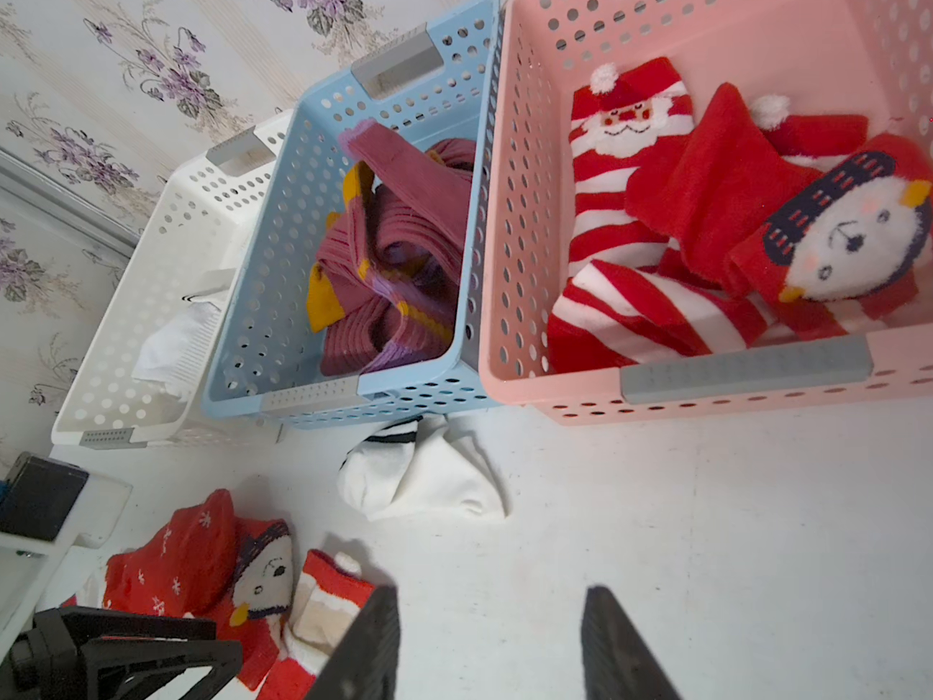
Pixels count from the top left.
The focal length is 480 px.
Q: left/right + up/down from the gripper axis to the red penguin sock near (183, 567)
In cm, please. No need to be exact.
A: Left: 21 cm; down: 20 cm
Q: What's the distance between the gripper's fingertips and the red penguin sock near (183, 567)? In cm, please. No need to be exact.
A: 34 cm
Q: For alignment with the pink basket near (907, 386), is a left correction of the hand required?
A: Nope
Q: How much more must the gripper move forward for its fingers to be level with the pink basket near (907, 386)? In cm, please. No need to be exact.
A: 11 cm
